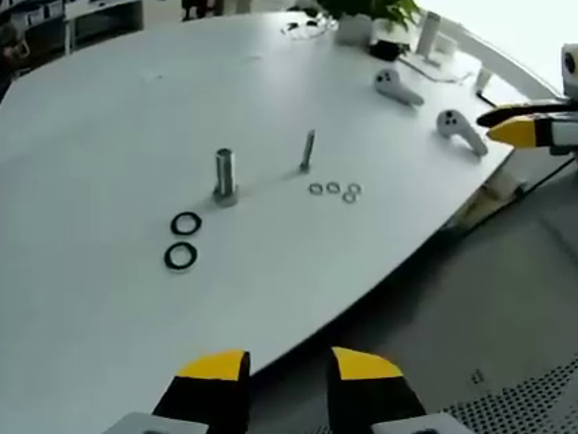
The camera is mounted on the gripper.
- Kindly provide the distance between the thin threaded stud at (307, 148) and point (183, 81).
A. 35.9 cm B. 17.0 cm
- A
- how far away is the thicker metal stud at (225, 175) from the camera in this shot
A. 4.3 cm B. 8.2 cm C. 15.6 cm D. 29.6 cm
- D
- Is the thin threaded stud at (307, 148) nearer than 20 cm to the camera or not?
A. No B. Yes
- A
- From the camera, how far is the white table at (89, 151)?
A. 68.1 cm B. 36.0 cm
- B
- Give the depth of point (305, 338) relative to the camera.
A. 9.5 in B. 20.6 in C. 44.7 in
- A
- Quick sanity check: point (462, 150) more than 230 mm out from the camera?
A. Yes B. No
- A
